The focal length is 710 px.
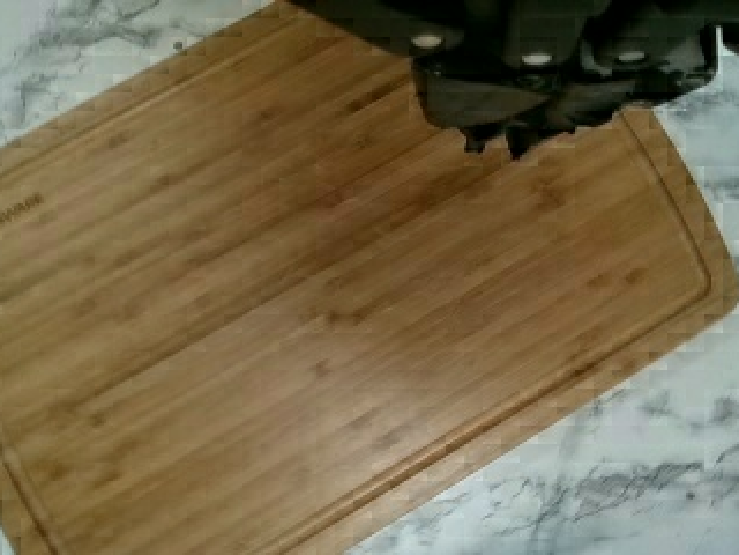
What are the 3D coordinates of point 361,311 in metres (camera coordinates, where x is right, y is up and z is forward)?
(-0.004, -0.019, 0.396)

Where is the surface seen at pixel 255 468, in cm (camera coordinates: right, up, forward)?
(-6.1, -10.2, 38.2)

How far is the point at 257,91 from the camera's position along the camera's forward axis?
0.42m

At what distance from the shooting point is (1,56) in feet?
1.47

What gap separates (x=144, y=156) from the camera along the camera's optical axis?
0.42 m

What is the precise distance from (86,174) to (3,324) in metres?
0.10

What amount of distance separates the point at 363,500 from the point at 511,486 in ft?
0.27

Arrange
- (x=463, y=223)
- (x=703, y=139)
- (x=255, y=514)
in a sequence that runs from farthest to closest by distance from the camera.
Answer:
(x=703, y=139), (x=463, y=223), (x=255, y=514)

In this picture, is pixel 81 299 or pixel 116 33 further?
pixel 116 33

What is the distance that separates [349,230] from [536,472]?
0.557 feet

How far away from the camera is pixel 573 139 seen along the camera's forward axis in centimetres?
41.4

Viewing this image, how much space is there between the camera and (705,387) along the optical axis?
40.1 cm

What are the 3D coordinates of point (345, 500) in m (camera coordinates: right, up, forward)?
(-0.013, -0.118, 0.380)

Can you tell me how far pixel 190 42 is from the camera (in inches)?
17.75

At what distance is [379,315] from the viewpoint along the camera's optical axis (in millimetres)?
395

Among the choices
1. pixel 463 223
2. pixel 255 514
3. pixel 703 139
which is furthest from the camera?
pixel 703 139

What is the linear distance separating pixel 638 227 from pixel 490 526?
185mm

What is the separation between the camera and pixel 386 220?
1.332ft

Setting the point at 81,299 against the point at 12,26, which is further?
the point at 12,26

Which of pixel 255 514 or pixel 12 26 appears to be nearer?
pixel 255 514

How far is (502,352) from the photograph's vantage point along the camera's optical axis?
39.3 centimetres

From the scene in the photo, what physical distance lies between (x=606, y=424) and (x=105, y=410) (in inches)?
10.83

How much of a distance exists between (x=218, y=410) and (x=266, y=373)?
3.2 centimetres
